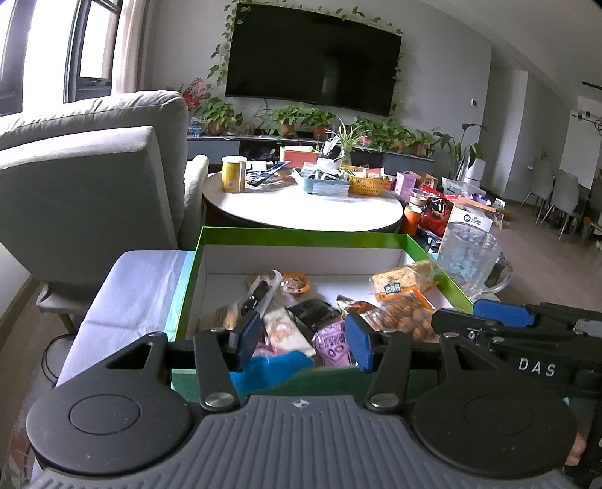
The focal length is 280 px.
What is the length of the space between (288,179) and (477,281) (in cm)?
87.2

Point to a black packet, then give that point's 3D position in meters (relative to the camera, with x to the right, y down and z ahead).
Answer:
(314,310), at (0.013, 0.057, 0.275)

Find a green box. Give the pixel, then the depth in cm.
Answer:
(301, 236), 34.5 cm

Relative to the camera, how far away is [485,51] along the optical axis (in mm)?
2228

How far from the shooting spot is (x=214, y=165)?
84.11 inches

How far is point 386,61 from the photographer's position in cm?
214.9

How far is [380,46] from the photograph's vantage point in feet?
6.75

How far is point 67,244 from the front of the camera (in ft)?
1.65

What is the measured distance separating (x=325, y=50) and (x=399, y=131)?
41.12 inches

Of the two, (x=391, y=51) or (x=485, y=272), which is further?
(x=391, y=51)

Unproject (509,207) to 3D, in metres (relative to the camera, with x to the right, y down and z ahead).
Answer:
(3.027, -0.671, 3.241)

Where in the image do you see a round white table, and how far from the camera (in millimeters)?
(301,211), 835 millimeters

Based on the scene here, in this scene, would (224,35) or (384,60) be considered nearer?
(224,35)

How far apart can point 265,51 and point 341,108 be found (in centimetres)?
87.4

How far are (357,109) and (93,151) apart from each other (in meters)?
2.51

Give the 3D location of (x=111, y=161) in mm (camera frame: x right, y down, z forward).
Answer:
(-310, -149, 368)

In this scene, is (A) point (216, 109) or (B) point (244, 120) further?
(B) point (244, 120)

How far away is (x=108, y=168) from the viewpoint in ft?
1.24

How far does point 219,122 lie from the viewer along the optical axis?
2.03m

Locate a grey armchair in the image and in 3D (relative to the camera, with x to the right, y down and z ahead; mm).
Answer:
(94, 188), at (-374, -117, 401)

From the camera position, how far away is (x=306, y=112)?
7.331 feet
